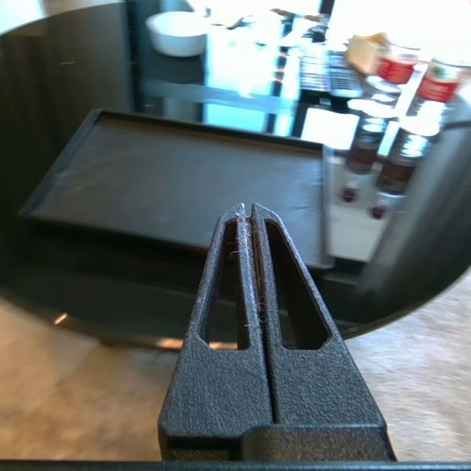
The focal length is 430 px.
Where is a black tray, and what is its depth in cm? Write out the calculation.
Location: (148, 175)
Opposite edges: (53, 164), (325, 207)
Apparent size = sqrt((325 - 53)**2 + (207 - 164)**2) = 275 px
Physical size ~ 36.2 cm
Distance from the camera = focal length * physical size / apparent size = 430 * 36.2 / 275 = 56.6 cm
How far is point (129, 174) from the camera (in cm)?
56.8
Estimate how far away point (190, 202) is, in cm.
53.5
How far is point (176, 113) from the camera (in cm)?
68.8
